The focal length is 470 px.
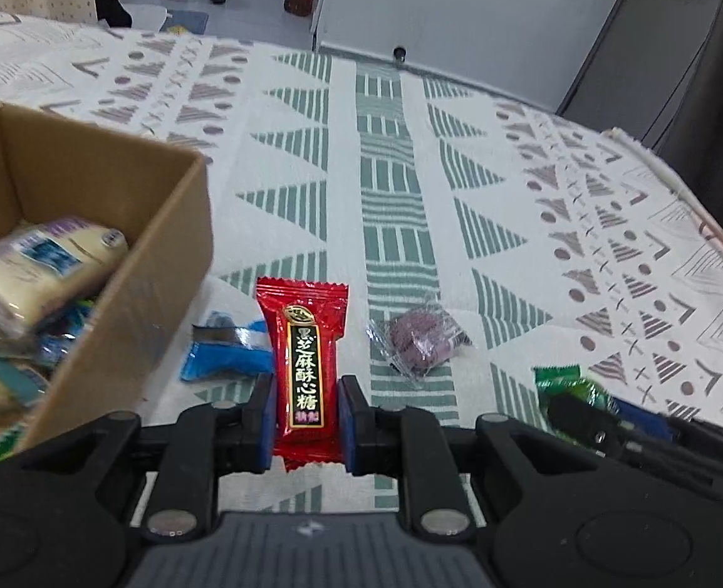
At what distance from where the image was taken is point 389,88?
51.5 centimetres

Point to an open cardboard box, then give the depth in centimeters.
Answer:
(165, 257), 19.2 centimeters

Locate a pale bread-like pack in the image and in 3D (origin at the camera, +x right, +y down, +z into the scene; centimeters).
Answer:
(46, 270), at (-14.4, -1.0, 18.0)

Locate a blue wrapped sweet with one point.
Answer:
(225, 351)

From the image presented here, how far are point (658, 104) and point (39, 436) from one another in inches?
59.30

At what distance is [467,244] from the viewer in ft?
1.258

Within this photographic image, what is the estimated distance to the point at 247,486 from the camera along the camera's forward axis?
0.220m

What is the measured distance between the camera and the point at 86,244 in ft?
0.724

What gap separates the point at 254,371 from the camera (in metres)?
0.249

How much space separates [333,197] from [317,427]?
267 mm

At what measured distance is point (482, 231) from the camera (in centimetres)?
40.2

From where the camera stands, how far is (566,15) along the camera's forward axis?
128.9cm

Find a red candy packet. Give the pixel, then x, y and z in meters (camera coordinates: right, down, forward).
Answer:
(304, 358), at (-0.018, 0.021, 0.148)

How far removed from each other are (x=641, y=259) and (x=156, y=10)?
71.14 inches

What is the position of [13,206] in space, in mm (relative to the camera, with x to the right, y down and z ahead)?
(-238, -59, 251)

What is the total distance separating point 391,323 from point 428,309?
0.037 m

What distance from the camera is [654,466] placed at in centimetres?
13.3

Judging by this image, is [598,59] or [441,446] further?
[598,59]

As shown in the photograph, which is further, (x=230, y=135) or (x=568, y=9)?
(x=568, y=9)

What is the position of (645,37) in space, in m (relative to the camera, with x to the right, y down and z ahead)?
(0.932, -0.783, 1.110)

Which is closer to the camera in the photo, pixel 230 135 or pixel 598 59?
pixel 230 135
